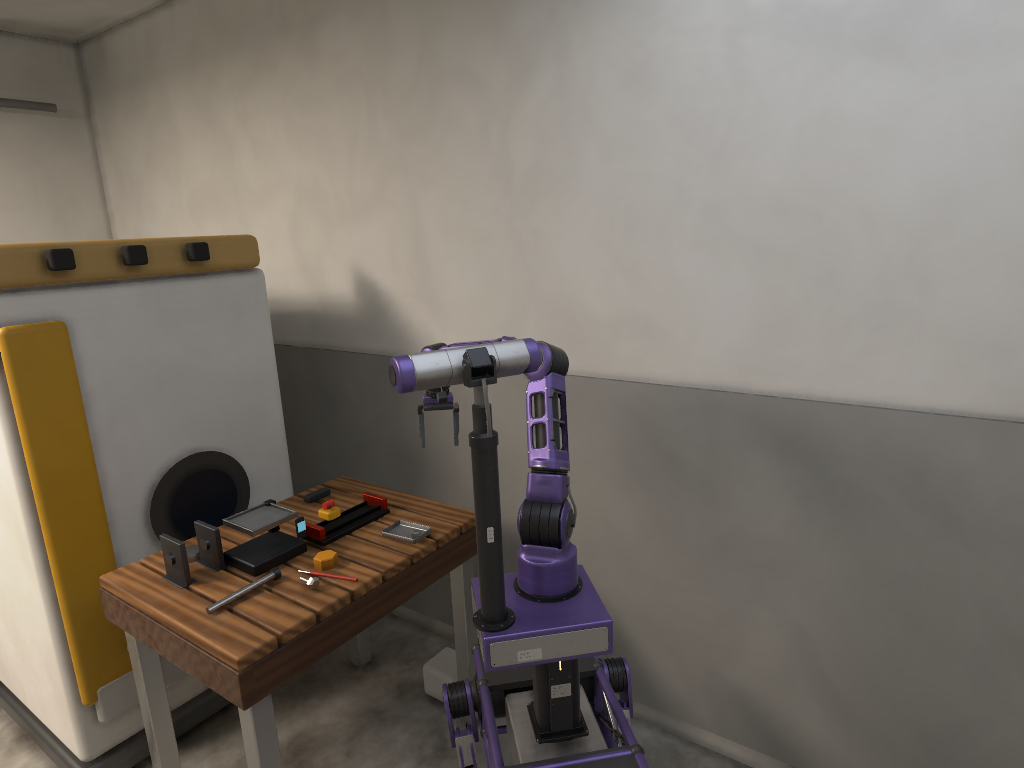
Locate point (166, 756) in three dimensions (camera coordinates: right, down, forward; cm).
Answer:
(-105.6, 113.9, 198.2)

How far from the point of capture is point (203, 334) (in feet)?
7.333

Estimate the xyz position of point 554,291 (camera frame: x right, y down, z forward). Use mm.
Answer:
(138, -300, 2105)

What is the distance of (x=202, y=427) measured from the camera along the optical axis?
2265 millimetres

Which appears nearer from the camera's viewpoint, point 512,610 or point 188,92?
point 512,610

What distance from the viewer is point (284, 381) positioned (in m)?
3.056

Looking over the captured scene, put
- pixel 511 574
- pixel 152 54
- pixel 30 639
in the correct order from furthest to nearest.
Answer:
pixel 152 54 > pixel 30 639 > pixel 511 574

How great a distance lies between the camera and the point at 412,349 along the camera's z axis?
2.539 meters

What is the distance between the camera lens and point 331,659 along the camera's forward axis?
2681mm

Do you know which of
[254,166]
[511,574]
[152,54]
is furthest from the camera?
[152,54]

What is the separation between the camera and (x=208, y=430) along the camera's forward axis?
89.94 inches

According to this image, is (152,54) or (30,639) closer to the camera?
(30,639)

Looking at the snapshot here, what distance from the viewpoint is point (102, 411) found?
199.7 cm

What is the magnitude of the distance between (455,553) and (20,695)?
5.624 ft

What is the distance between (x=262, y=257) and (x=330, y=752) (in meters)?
2.055

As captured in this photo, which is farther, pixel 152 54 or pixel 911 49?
pixel 152 54

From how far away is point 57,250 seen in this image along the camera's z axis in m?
1.786

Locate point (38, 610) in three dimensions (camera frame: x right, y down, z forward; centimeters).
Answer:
(-144.2, 69.0, 197.5)

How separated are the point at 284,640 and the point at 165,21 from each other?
2.924 metres

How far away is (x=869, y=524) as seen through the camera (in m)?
1.685

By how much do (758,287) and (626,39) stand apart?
0.777 meters

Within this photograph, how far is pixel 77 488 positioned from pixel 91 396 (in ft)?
0.906

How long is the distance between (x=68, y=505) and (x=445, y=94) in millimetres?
1742
